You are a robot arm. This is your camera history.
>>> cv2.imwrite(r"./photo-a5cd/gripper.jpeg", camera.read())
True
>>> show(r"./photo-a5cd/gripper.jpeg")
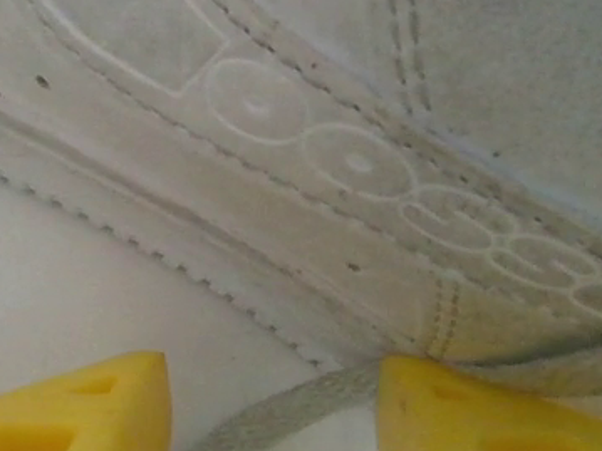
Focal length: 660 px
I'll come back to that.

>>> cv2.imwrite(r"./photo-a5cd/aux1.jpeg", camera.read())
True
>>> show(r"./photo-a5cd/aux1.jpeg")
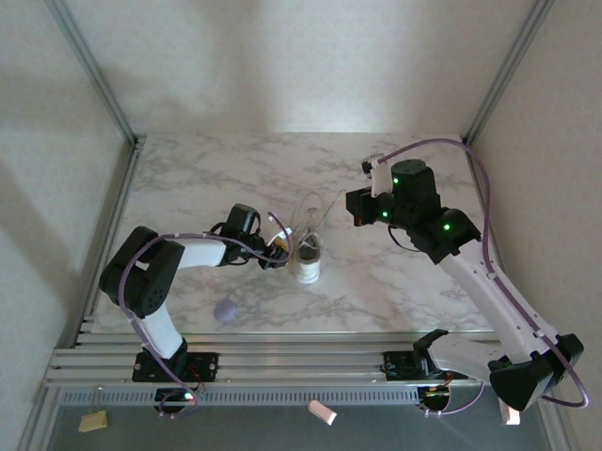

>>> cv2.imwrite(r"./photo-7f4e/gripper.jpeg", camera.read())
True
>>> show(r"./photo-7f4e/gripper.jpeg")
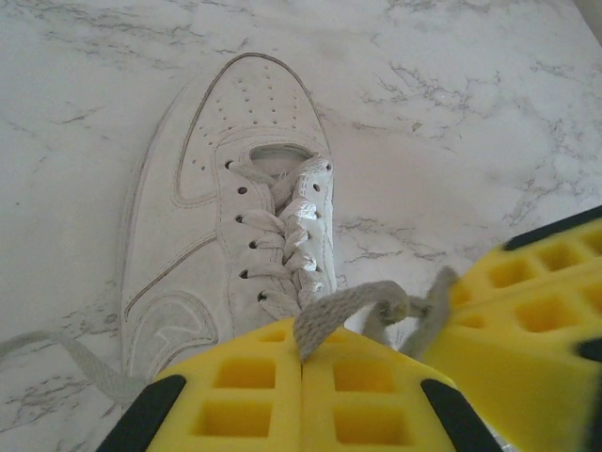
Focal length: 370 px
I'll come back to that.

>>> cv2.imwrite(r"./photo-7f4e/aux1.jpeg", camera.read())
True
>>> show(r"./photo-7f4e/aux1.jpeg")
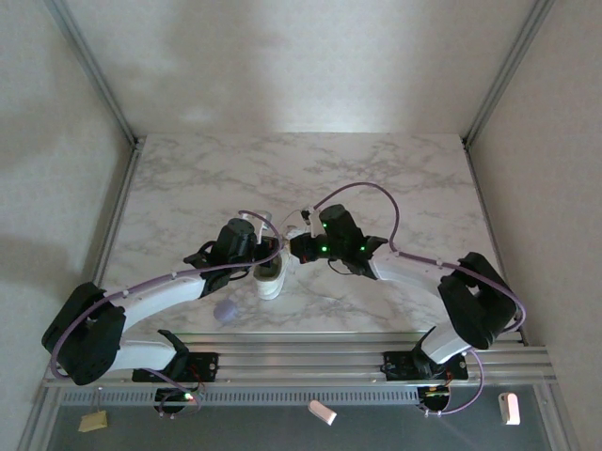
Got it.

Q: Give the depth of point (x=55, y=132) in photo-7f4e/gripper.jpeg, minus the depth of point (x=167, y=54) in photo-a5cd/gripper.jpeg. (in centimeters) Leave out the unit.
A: 12.6
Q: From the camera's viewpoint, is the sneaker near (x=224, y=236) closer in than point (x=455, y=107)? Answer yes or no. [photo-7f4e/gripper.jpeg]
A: Yes.
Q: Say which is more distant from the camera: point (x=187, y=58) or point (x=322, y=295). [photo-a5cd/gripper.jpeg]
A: point (x=322, y=295)
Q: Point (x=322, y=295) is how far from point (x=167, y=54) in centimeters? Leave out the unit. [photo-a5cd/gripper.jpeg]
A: 3.8
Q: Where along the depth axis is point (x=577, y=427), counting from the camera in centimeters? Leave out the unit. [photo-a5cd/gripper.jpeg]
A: 7.4
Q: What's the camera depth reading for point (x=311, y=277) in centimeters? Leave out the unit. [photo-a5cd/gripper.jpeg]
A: 8.3
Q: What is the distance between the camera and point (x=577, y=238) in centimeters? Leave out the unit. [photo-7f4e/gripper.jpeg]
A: 9.4
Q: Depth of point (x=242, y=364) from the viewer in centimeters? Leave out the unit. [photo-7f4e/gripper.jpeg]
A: 7.3
